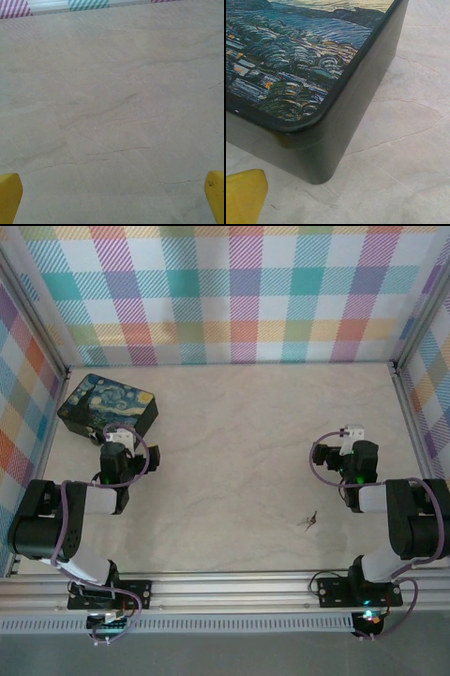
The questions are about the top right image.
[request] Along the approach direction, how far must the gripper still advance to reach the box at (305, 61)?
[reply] Close to 0.8 inches.
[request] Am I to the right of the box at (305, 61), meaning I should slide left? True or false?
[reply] true
